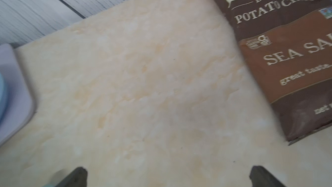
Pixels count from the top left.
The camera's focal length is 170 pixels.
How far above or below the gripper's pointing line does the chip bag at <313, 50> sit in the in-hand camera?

Up: 1.7 centimetres.

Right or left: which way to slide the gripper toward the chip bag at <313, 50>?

Right.

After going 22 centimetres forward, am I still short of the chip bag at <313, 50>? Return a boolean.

False

